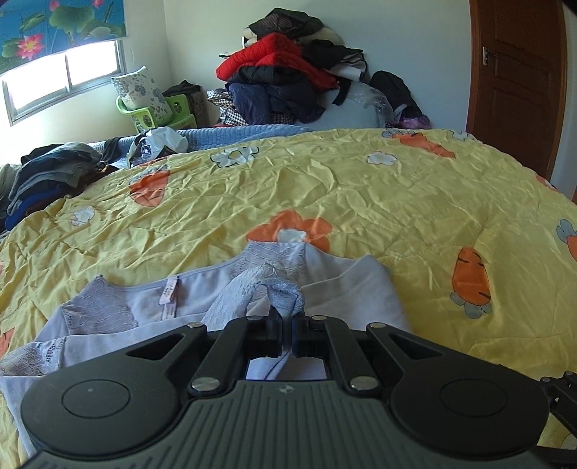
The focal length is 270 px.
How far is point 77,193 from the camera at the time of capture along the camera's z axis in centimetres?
50.0

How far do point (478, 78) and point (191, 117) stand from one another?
7.248ft

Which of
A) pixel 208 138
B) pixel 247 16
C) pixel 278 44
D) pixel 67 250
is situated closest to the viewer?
pixel 67 250

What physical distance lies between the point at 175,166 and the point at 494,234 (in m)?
0.591

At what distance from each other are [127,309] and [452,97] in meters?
2.145

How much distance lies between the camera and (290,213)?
0.343 metres

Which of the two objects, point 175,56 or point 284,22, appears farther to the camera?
point 175,56

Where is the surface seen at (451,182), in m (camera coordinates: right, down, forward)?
(0.279, -0.097, 0.388)

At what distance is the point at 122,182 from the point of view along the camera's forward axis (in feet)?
1.668

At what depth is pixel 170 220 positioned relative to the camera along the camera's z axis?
36.1 cm

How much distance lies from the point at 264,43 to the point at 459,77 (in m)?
1.368

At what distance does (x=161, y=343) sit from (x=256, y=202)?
1.025 feet

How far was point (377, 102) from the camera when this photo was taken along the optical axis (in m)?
1.371

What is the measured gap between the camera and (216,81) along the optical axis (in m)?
2.103

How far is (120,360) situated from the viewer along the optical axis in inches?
2.40

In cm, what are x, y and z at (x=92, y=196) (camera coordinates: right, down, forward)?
(-42.6, -9.5, 47.7)

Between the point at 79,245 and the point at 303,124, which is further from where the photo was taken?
the point at 303,124

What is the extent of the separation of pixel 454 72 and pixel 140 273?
2.127 m

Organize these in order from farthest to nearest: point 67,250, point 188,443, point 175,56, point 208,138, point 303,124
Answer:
point 175,56 > point 303,124 > point 208,138 > point 67,250 > point 188,443

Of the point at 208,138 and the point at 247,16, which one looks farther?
the point at 247,16

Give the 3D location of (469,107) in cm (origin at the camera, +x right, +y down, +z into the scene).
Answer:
(135.2, -97.4, 146.7)

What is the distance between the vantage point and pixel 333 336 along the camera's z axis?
0.086m

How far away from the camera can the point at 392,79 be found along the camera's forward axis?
1.510 metres
